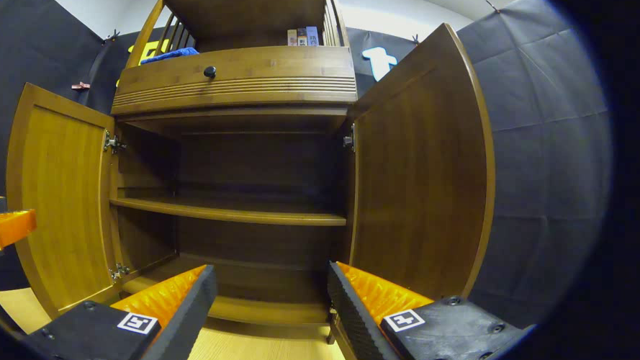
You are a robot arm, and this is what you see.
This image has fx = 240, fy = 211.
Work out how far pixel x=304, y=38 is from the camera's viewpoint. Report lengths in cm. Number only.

63.3

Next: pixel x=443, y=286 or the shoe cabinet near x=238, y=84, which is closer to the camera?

pixel x=443, y=286

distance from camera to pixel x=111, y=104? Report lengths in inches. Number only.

27.3

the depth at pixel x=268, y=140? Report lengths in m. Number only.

0.736

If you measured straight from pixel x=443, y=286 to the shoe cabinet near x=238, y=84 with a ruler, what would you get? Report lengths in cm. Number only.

46.9

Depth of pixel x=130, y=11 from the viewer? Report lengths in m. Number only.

0.796

